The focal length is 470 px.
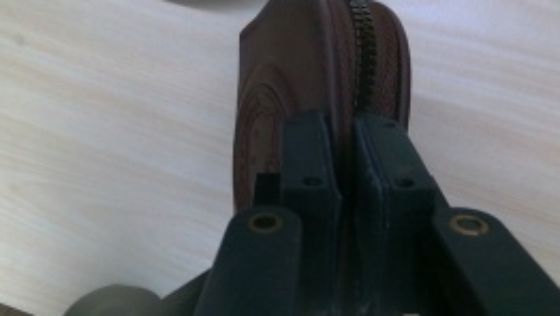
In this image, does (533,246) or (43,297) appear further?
(43,297)

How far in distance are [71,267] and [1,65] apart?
0.119 m

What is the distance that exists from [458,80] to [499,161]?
4.8 cm

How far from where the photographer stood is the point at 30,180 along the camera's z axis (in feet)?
0.866

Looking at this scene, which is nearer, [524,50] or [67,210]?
[524,50]

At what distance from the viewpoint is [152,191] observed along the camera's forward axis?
258 millimetres

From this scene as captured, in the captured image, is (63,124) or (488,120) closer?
(488,120)

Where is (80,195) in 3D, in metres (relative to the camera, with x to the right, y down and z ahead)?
(-0.110, 0.020, 0.263)

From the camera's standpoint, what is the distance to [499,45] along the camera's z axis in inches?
8.82

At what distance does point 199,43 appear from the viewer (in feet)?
0.783

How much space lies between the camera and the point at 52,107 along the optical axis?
254 mm

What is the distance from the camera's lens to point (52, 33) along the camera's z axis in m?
0.245

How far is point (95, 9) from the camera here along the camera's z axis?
0.240 metres

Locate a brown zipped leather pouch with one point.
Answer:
(315, 48)

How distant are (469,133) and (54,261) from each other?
239 millimetres

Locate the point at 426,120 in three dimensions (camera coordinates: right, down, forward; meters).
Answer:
(0.076, -0.019, 0.236)

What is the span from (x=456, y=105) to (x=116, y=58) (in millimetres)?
179

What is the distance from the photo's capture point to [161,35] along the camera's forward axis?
24.0 centimetres
